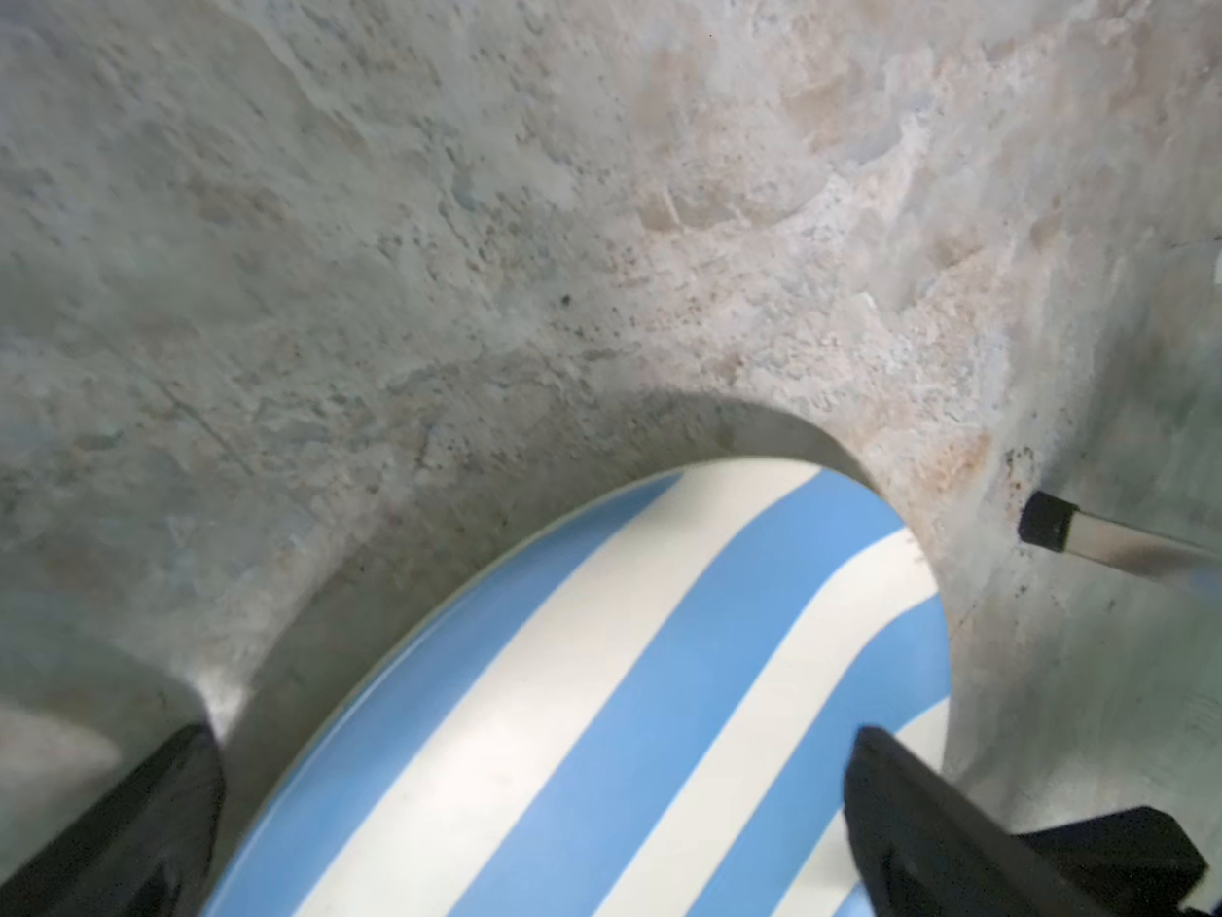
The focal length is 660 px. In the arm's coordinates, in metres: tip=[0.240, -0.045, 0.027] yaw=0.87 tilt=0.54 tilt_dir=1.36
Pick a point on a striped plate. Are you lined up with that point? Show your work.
Striped plate: at (572, 776)
Going straight down, the gripper lands at: (475, 688)
Offset right in the picture ≈ 0.020 m
Offset up in the picture ≈ -0.025 m
Picture right, in the arm's axes = (cos(yaw), sin(yaw)) = (cos(0.87), sin(0.87)) = (0.645, 0.764)
Picture up, in the arm's axes = (-sin(yaw), cos(yaw)) = (-0.764, 0.645)
Move = offset right × picture right + offset up × picture up = 0.020 × (0.645, 0.764) + (-0.025) × (-0.764, 0.645) = (0.032, -0.001) m
Target = tip + move = (0.240, -0.045) + (0.032, -0.001) = (0.272, -0.046) m
Length of the move = √(0.032² + (-0.001)²) = 0.032 m
Lined up (within 0.02 m)? 0.032 ≥ 0.02, so no
